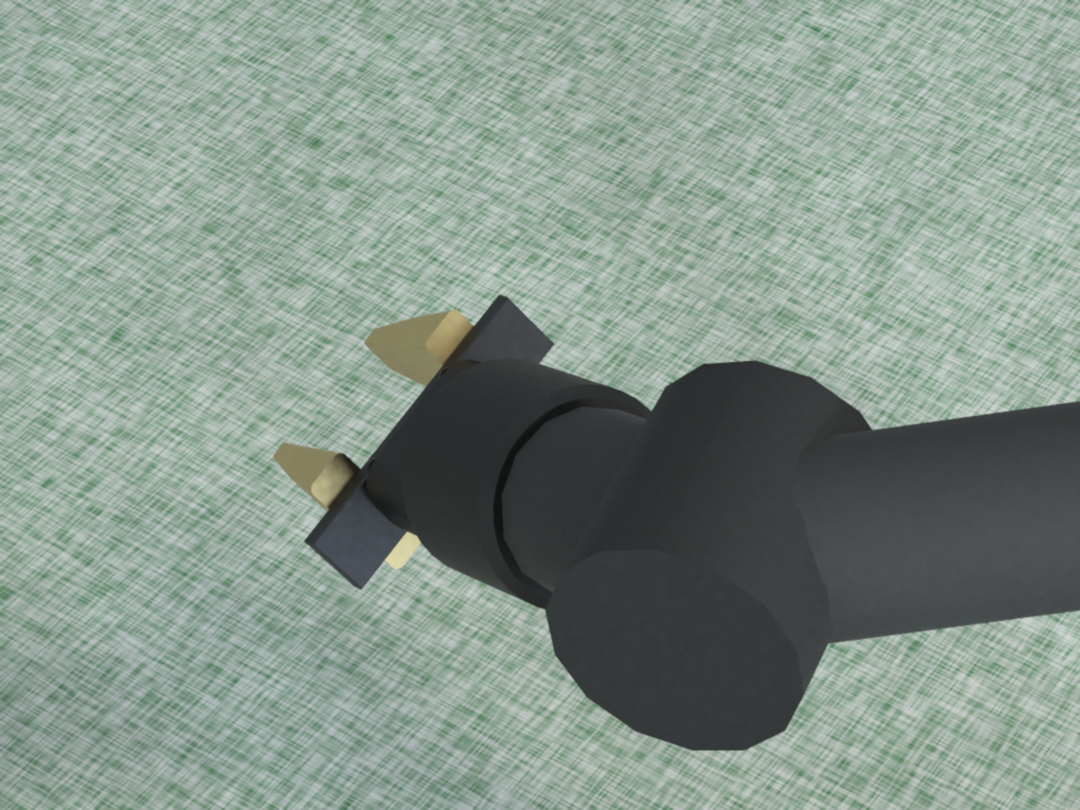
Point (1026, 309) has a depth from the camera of 1.68 m.
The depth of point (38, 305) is 1.66 m.
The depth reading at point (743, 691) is 0.88 m.
